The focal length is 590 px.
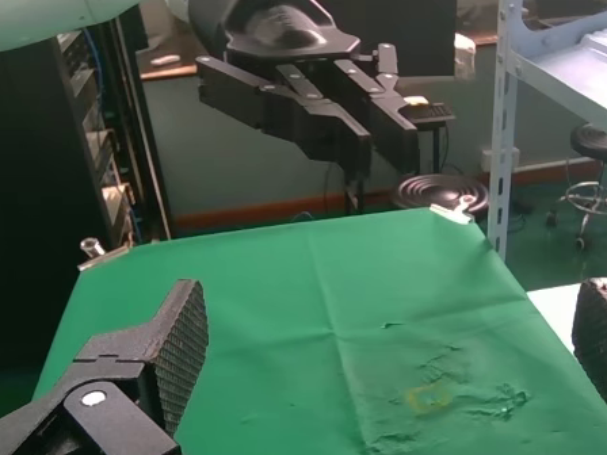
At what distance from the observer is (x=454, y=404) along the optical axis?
55.4cm

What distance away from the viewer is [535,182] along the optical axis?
264.7 cm

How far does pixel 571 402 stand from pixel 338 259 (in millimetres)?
364

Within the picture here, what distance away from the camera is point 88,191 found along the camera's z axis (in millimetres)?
1692

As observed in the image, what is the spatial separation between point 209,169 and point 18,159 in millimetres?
843

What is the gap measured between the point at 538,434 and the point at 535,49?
44.9cm

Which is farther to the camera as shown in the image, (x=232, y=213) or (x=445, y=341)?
(x=232, y=213)

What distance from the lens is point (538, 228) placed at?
2.364m

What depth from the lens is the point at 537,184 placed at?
2.666 meters

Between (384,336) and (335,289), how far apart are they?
0.111 m

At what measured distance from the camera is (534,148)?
2.578m

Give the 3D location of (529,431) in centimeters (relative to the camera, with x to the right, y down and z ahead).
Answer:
(20.6, 18.7, 51.4)

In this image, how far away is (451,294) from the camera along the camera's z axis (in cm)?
71.0

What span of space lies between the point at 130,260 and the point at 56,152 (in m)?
0.906

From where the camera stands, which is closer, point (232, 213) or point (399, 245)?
point (399, 245)

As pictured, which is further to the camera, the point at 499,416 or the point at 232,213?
the point at 232,213

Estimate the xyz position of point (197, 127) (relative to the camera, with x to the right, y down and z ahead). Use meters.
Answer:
(-0.395, -0.373, 2.303)

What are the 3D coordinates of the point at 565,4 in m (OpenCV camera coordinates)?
(0.988, -0.841, 2.186)

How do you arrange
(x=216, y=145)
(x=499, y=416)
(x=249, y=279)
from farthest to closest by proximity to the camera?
(x=216, y=145), (x=249, y=279), (x=499, y=416)

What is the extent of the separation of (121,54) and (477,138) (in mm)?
1368

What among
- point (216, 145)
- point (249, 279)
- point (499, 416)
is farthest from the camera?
point (216, 145)

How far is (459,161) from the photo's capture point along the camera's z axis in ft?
7.925

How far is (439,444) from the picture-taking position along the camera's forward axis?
0.514m
